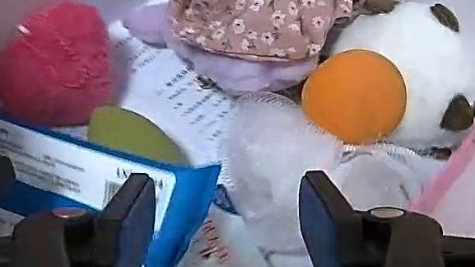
How broad is the orange ball?
(a) 1.4 cm (b) 2.4 cm (c) 4.2 cm (d) 7.2 cm
=> c
What's the z-distance of the plush at 447,72 from the camera?
(a) 18.4 cm (b) 9.2 cm (c) 13.0 cm (d) 26.0 cm
=> d
How far back from the lens is the orange ball?
(a) 8.7 cm (b) 24.7 cm (c) 14.7 cm (d) 41.6 cm
=> b
